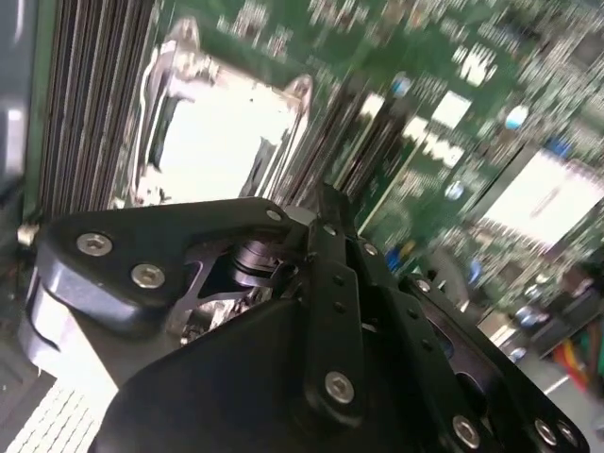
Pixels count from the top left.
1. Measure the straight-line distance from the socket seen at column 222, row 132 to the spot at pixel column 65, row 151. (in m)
Looks like 0.087 m.
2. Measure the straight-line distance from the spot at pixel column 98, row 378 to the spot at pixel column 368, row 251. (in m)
Looks like 0.091 m.
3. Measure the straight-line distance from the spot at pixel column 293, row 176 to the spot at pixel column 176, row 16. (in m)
Looks like 0.089 m.
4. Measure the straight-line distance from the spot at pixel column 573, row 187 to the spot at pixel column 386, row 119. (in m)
Looks like 0.096 m.
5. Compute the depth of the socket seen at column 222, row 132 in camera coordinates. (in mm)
Depth: 178 mm.
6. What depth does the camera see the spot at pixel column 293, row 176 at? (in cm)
19.4 cm, roughly.
